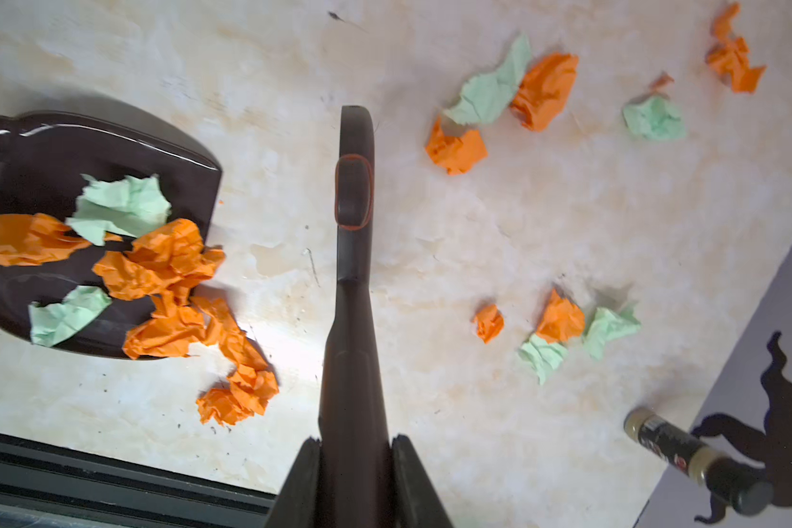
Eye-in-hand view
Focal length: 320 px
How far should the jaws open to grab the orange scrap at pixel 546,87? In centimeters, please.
Roughly 4.0 cm.
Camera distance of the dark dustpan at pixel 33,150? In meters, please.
It's about 0.235 m away.
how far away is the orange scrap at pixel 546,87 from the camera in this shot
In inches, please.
10.9 in or so.
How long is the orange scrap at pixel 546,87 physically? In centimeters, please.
Probably 6.8 cm.
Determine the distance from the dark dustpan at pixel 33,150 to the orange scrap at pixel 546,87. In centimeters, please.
My estimate is 40.9 cm.
